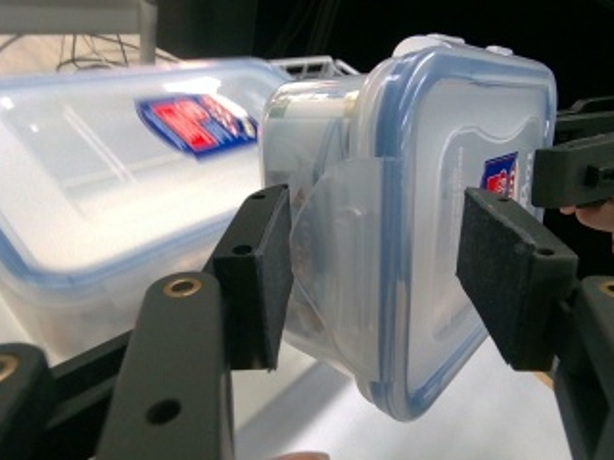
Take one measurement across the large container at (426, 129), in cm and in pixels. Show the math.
Real span ≈ 10.7 cm
Edge pixels: (367, 397), (421, 36)
Span in the image = √((421 − 367)² + (397 − 36)²) = 365 px
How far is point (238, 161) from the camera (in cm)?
21.3
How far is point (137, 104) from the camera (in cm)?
21.4
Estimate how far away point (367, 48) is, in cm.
139.9
